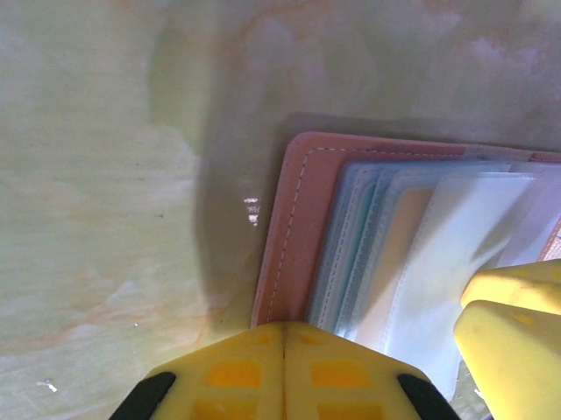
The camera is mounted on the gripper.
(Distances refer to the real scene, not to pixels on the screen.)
est. distance pixel 145,330 to pixel 244,63 = 58 millimetres.
farther item, pixel 536,175 vs pixel 202,323 = Pixel 536,175.
nearest pick (pixel 145,330, pixel 379,305) = Pixel 145,330.
Euclidean pixel 536,175–the card holder located at 296,228 = 106 millimetres.
the card holder located at 296,228 camera depth = 79 millimetres.
distance camera to pixel 144,333 = 74 millimetres.
